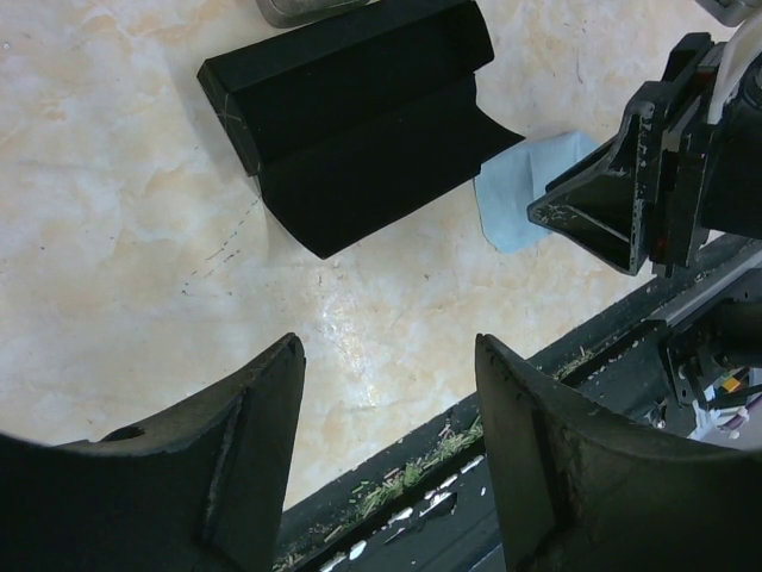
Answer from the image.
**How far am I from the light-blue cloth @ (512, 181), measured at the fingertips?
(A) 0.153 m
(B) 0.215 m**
B

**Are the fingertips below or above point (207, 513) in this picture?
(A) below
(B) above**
B

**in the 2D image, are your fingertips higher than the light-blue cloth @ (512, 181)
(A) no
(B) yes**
A

